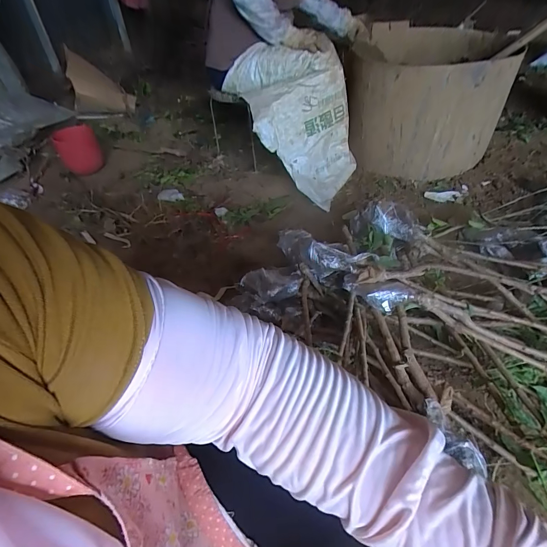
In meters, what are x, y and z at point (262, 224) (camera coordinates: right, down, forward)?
(-0.040, -0.185, 1.310)

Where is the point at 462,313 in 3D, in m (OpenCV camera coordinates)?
(0.406, 0.087, 0.740)

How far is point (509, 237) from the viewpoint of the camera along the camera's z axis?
40.74 inches

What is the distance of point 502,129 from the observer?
163.9 cm

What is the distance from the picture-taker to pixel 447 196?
4.219ft

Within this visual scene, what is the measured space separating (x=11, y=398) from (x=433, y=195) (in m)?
1.39

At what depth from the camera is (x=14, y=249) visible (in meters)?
0.15

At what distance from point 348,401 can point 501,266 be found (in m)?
0.89

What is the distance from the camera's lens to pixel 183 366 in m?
0.21

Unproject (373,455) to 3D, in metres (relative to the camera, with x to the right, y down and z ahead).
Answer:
(0.064, 0.116, 0.219)

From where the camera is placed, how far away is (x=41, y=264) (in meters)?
0.16

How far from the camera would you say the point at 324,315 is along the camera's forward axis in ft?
2.83

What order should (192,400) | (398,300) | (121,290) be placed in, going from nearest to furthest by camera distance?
(121,290) < (192,400) < (398,300)

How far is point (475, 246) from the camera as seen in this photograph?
1023 millimetres

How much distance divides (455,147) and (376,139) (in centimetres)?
28.4

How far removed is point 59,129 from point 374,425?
2043 mm

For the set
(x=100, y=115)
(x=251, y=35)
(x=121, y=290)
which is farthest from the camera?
(x=100, y=115)

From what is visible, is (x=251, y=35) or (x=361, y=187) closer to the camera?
(x=251, y=35)

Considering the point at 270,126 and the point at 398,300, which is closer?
the point at 398,300

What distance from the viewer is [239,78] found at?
3.900ft

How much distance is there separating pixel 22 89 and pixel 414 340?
234.4 cm

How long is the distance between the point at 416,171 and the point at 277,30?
713mm

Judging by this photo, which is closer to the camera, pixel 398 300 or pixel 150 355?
pixel 150 355
